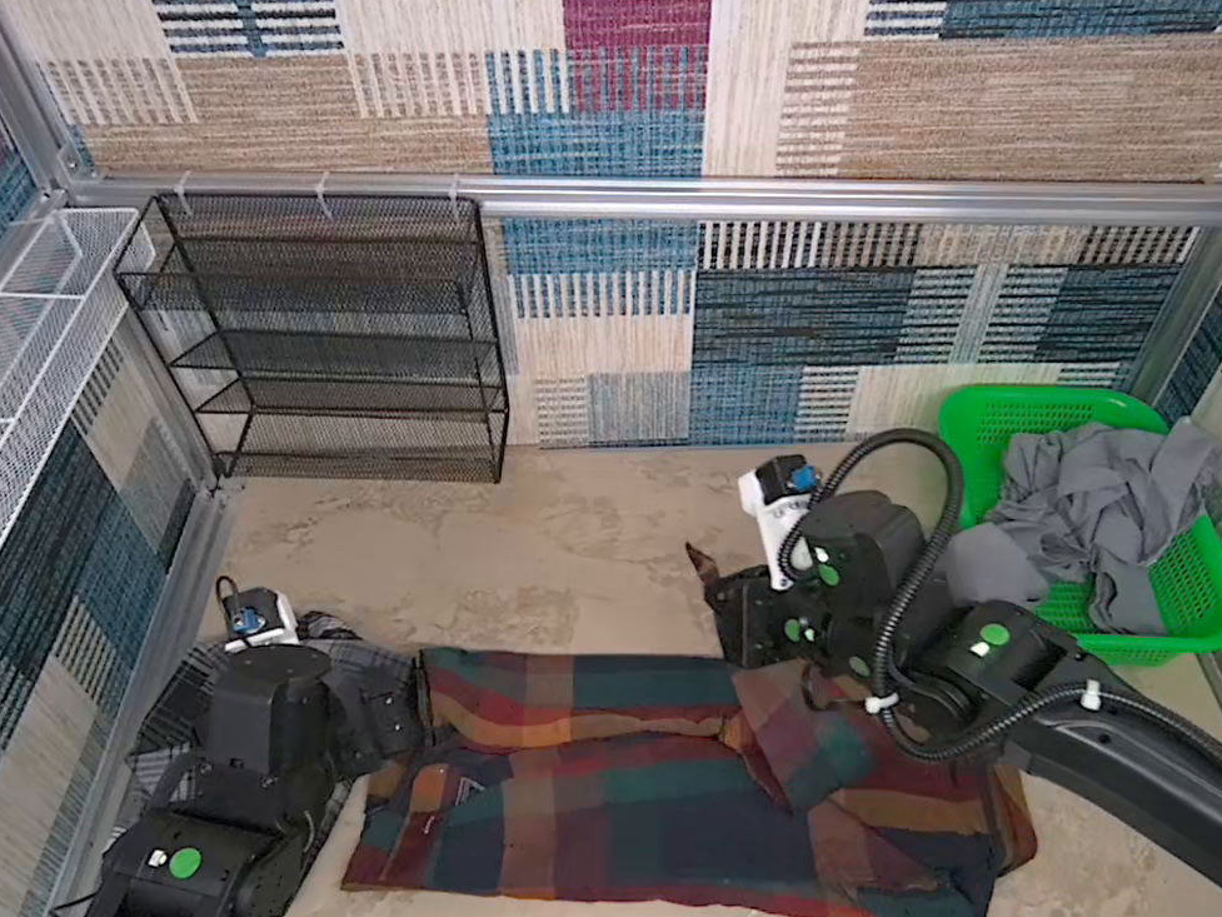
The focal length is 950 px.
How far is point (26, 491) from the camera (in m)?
0.734
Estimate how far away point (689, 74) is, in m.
0.898
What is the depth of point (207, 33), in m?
0.853
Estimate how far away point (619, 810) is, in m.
0.907
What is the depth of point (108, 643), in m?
1.040
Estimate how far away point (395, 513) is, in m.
1.177
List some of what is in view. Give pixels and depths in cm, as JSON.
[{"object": "black wire mesh shelf", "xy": [314, 337], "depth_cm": 113.0}]
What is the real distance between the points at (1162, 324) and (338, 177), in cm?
94.4
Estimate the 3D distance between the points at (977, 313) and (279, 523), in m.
0.884
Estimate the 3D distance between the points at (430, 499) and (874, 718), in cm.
76.3
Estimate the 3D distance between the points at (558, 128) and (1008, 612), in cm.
65.9
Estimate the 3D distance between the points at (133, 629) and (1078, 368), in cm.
118.9
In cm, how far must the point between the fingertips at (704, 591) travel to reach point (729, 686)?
7.9
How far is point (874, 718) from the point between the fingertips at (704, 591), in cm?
23.5
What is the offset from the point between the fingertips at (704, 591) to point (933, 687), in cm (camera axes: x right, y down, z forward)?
11.2, 4.4, -22.9
